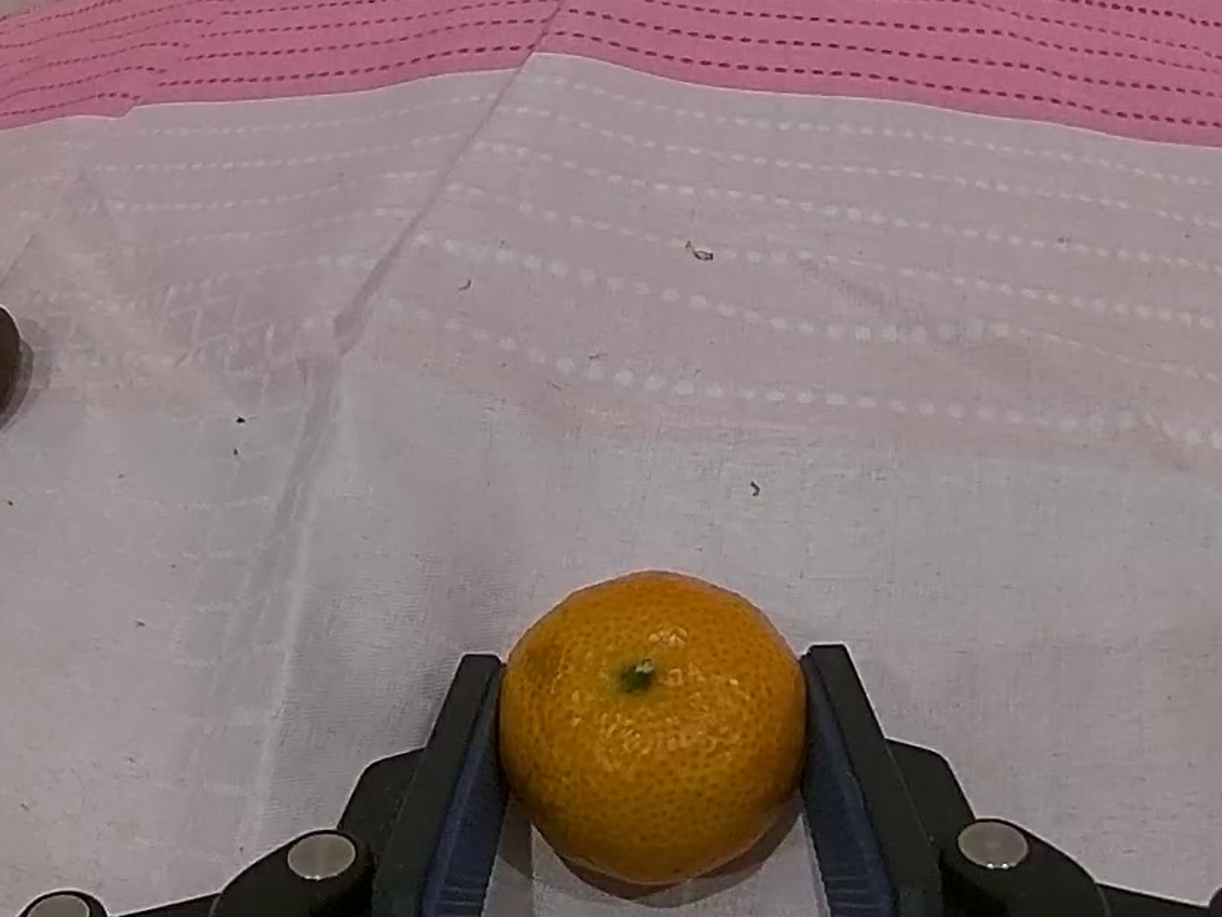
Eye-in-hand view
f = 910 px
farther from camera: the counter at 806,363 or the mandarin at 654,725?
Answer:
The counter
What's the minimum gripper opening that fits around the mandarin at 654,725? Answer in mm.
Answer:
36 mm
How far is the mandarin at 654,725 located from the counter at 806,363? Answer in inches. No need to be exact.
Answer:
4 in
